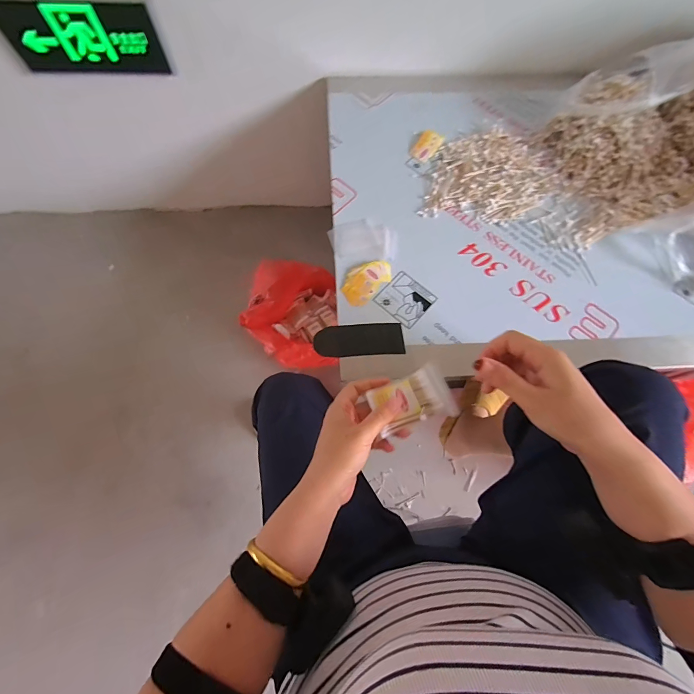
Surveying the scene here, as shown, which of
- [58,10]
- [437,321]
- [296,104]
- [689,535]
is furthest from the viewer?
[296,104]

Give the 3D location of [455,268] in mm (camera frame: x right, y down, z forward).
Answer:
(224, -162, 716)

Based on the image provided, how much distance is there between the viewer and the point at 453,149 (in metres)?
0.796

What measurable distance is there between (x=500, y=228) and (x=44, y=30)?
1111mm

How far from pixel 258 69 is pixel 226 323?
0.706 meters

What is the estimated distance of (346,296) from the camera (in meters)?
0.673

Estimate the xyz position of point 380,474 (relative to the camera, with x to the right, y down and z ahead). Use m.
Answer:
(0.094, 0.365, 0.987)

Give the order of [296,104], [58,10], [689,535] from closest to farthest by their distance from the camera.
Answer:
1. [689,535]
2. [58,10]
3. [296,104]

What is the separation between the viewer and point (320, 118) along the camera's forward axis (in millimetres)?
1007

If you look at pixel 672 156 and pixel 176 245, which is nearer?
pixel 672 156

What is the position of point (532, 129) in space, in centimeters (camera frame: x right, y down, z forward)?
(45.3, -53.1, 84.4)

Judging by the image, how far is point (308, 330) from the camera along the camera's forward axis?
1.054 meters

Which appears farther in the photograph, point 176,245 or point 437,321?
point 176,245

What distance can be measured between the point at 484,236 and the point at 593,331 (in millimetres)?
282

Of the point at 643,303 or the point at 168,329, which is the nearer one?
the point at 643,303

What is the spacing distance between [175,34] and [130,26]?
108 mm

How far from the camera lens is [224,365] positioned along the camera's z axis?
1.069 meters

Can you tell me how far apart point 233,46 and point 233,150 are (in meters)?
0.252

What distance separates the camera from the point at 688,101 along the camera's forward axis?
0.783 meters

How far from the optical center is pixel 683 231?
682 mm

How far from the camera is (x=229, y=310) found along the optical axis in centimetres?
111.2

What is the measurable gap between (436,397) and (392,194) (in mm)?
564

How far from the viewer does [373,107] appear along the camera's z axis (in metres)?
0.856
